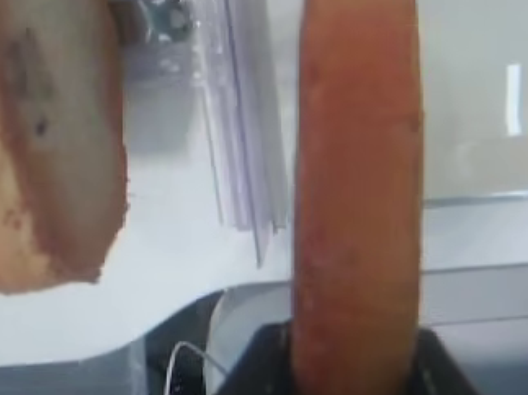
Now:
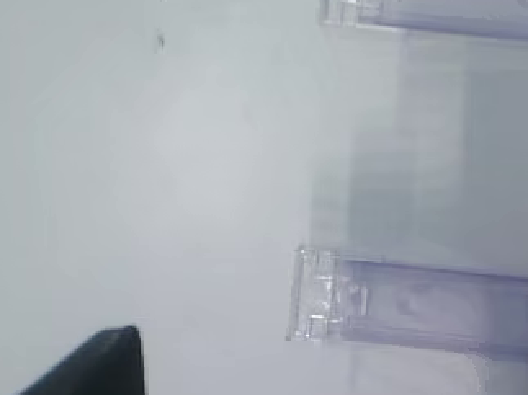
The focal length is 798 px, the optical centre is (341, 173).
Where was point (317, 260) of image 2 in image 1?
out of view
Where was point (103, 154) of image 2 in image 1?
out of view
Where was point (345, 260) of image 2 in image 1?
out of view
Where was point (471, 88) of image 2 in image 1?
out of view
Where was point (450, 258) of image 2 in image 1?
out of view
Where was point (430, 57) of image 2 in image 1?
out of view
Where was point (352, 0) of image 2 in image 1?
out of view
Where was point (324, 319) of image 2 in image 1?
out of view
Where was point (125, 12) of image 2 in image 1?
out of view
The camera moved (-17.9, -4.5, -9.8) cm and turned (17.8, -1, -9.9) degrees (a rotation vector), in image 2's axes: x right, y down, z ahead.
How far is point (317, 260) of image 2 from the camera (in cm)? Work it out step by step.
Same point in image 1: out of view, so can't triangulate
Estimated depth ≈ 33.0 cm
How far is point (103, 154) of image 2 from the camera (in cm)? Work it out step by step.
Same point in image 1: out of view, so can't triangulate
Estimated depth ≈ 32.9 cm
